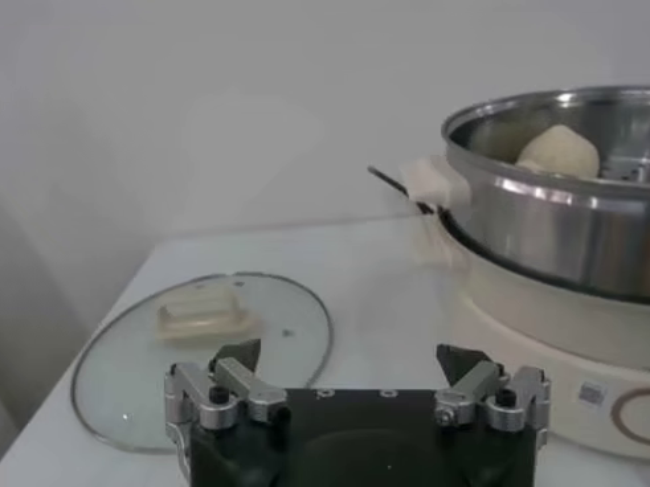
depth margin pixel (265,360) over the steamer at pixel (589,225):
21.4 centimeters.
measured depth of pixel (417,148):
67.4 centimeters.
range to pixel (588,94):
44.1 centimeters.
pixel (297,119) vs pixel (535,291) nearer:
Pixel (535,291).
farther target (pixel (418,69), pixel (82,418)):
Pixel (418,69).
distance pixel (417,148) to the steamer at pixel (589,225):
44.7 centimeters.
